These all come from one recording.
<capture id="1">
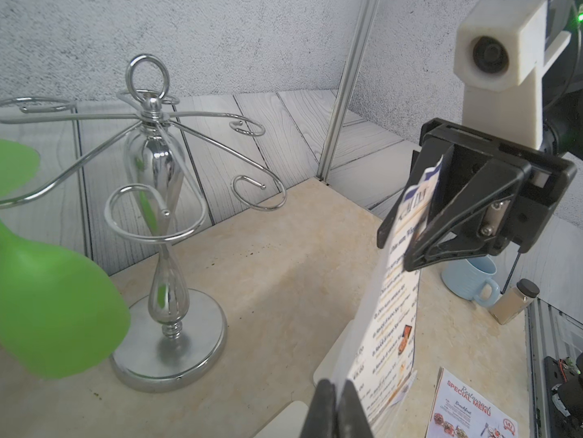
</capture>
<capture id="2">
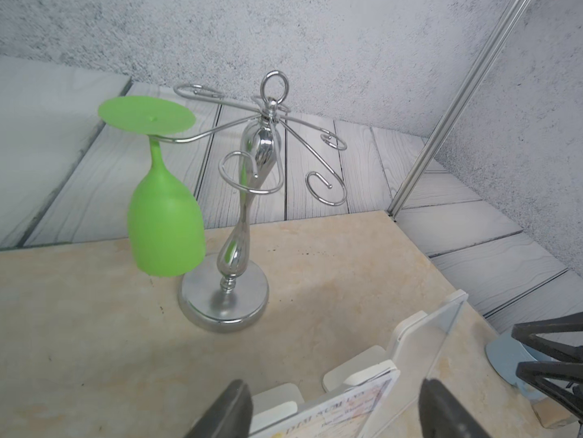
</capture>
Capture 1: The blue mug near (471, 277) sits 0.568 m from the camera.
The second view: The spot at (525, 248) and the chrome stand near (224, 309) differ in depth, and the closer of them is the chrome stand near (224, 309).
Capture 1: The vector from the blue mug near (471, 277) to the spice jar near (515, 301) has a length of 0.096 m.
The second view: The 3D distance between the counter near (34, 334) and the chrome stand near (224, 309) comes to 0.223 m.
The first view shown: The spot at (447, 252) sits 0.164 m from the camera.
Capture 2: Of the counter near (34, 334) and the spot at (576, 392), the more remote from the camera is the counter near (34, 334).
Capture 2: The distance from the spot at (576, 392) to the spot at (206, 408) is 0.393 m.
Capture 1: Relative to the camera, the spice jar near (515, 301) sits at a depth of 0.528 m.
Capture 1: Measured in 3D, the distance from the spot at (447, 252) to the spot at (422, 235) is 0.031 m.
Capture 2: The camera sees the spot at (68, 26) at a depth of 0.349 m.
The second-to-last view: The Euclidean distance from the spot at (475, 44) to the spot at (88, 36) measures 0.396 m.
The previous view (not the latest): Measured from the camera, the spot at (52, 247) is 0.240 m away.
